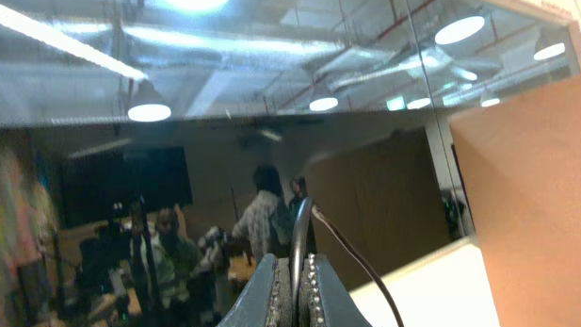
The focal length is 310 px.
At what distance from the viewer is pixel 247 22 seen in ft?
4.220

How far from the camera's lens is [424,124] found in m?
0.972

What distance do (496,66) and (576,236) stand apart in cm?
206.5

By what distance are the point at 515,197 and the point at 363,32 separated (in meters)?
1.232

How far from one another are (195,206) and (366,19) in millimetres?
1594

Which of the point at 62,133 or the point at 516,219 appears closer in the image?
the point at 62,133

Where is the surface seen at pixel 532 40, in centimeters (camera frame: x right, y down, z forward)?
(173.0, -88.3, 213.5)

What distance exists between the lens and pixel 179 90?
68.5cm

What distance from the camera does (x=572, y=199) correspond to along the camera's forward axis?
710 millimetres

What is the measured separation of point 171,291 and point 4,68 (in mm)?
499

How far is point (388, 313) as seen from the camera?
0.688 metres

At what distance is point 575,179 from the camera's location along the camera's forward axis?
0.704m

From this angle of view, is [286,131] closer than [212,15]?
Yes

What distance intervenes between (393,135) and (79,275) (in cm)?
79.4

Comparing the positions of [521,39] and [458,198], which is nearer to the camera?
[458,198]

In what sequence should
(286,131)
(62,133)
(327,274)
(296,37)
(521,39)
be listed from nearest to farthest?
(327,274) < (62,133) < (286,131) < (296,37) < (521,39)

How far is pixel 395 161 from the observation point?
871mm

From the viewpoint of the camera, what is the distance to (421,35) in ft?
6.281

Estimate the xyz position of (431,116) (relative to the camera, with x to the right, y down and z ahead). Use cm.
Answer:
(46.7, -15.6, 100.0)

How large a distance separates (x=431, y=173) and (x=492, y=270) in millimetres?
327

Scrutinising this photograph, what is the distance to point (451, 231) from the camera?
0.932m

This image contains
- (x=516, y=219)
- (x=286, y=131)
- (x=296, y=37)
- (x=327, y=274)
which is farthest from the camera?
(x=296, y=37)

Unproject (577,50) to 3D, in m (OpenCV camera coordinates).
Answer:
(1.996, -0.786, 2.074)
